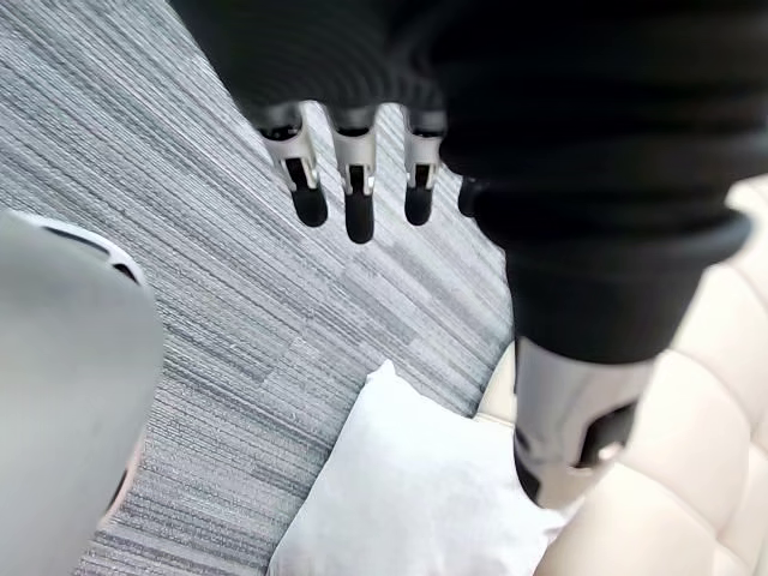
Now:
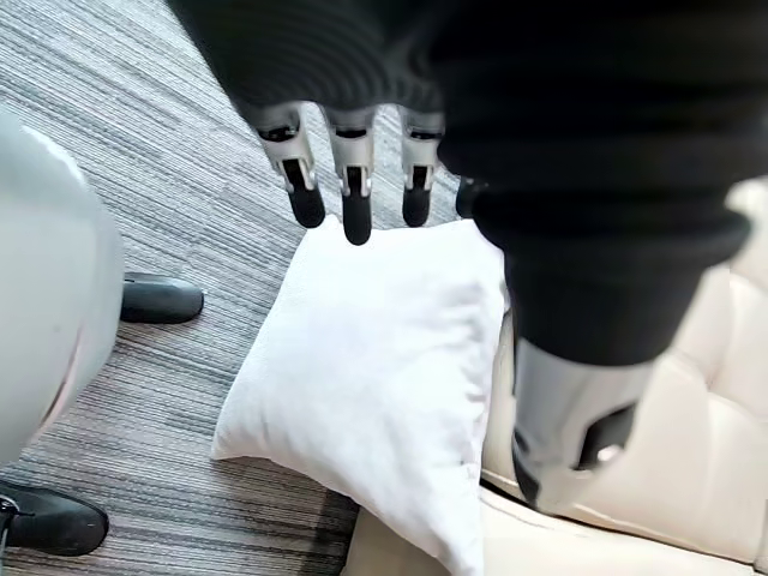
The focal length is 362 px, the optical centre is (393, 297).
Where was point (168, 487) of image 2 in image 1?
[241, 532]
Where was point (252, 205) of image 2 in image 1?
[359, 290]
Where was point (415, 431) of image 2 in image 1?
[497, 560]
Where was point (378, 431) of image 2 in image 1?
[464, 551]
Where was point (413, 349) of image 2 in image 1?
[502, 484]
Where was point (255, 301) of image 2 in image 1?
[342, 374]
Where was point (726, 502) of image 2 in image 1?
out of view
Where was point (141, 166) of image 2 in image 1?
[284, 247]
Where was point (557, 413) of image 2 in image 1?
on the gripper
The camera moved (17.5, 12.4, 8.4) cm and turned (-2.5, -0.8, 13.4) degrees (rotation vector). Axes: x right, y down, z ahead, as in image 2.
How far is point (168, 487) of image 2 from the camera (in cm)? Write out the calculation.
Match in image 1: (241, 532)
Lens distortion: small
With the camera's turn undone = (241, 532) rotated by (2.5, 0.8, -13.4) degrees = (306, 536)
Parallax in x = 306 - 168 = 138 px
Pixels from centre = 306 - 393 = -87 px
Depth = (focal length * move right - pixels from centre * move ahead) / parallax = (362 * 17.5 - (-87) * 8.4) / 138 = (6335 - (-730.8)) / 138 = 7065.8 / 138 = 51.2 cm
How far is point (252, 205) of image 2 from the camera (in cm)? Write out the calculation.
Match in image 1: (359, 290)
Lens distortion: small
With the camera's turn undone = (359, 290) rotated by (2.5, 0.8, -13.4) degrees = (361, 282)
Parallax in x = 361 - 252 = 109 px
Pixels from centre = 361 - 393 = -32 px
Depth = (focal length * move right - pixels from centre * move ahead) / parallax = (362 * 17.5 - (-32) * 8.4) / 109 = (6335 - (-268.8)) / 109 = 6603.8 / 109 = 60.6 cm
